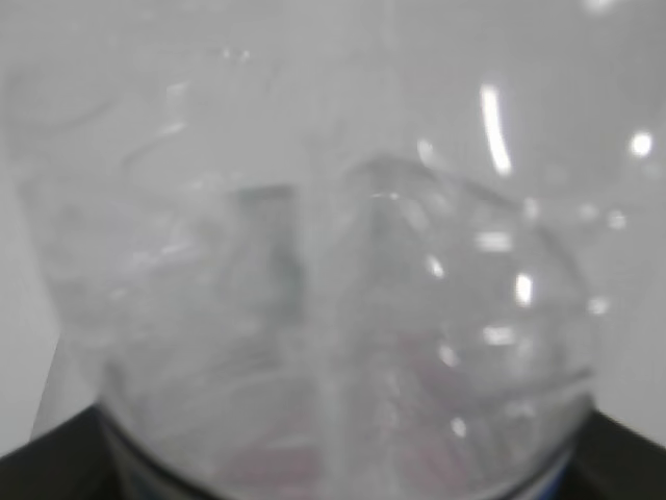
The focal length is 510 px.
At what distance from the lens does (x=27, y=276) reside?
15.66 inches

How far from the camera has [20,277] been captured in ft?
1.301

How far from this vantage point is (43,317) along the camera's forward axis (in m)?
0.391

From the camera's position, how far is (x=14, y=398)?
382mm

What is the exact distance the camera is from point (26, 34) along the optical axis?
387mm

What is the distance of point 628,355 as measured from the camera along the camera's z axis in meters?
0.287

